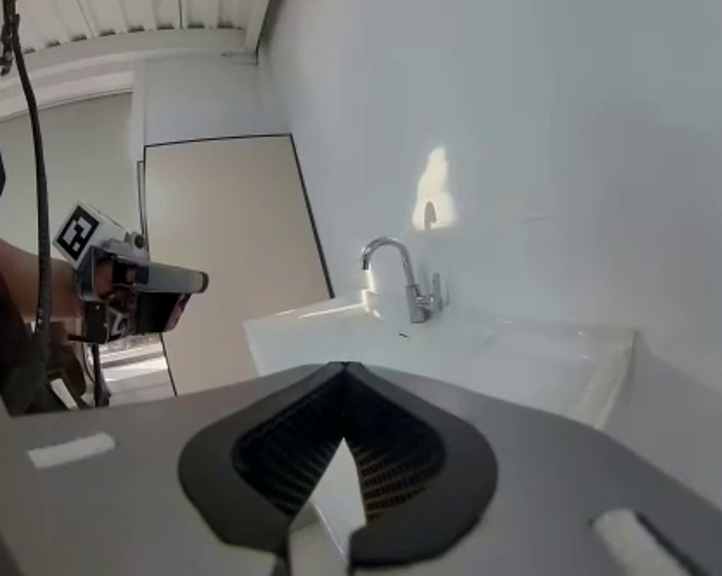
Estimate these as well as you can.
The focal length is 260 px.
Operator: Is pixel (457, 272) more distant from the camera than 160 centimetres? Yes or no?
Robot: no
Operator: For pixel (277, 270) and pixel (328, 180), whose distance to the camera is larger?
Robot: pixel (277, 270)
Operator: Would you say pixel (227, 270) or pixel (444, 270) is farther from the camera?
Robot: pixel (227, 270)
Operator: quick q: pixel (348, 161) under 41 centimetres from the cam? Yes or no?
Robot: no
